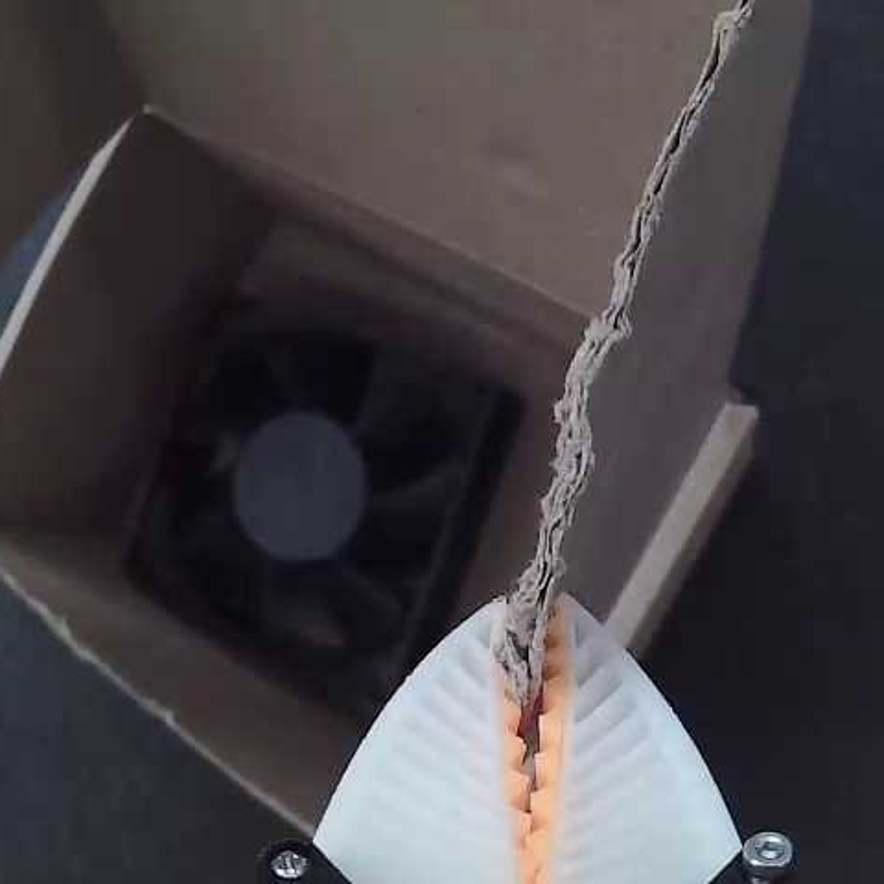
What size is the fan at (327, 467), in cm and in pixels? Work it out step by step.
Real span ≈ 9.9 cm
Edges: (261, 664), (370, 343)
Apparent span = √((370 − 261)² + (664 − 343)²) = 339 px
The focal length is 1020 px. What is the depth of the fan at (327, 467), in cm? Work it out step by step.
Depth = focal length × real span / apparent span = 1020 × 9.9 / 339 = 29.8 cm
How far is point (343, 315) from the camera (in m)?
0.312
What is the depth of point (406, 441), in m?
0.280
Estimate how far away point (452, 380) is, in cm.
28.0
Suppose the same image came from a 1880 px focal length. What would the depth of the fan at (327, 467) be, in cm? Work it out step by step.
Depth = focal length × real span / apparent span = 1880 × 9.9 / 339 = 54.9 cm
